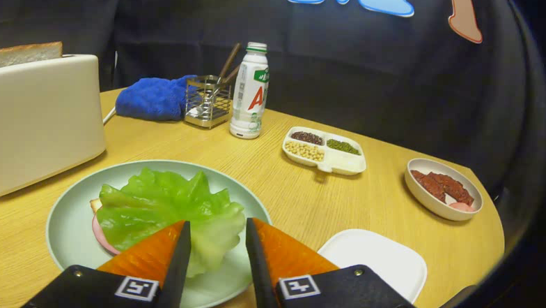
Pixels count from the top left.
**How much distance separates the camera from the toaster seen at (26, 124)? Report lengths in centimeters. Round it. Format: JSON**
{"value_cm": 13}

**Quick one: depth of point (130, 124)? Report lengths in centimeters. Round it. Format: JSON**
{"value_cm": 41}

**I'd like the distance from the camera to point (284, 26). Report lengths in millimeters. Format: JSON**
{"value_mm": 535}

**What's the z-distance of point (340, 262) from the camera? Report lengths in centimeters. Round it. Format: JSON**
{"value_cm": 20}

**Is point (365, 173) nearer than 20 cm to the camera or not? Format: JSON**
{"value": false}

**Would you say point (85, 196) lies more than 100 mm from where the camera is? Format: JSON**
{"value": true}

